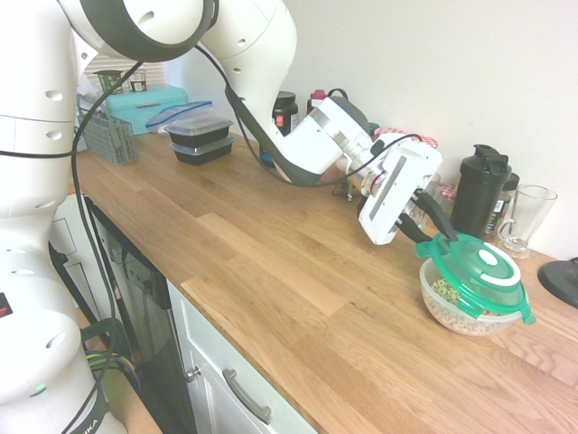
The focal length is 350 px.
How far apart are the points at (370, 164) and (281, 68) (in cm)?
24.1
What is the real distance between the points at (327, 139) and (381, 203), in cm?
15.2
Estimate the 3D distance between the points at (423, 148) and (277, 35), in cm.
27.9
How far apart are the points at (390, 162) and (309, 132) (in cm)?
14.8
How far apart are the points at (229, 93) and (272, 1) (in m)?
0.128
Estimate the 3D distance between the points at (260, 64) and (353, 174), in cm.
28.3
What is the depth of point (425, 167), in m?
0.556
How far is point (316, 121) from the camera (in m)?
0.604
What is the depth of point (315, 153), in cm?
60.9
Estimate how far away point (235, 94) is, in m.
0.488
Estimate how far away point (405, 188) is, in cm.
58.9
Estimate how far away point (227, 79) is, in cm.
48.5
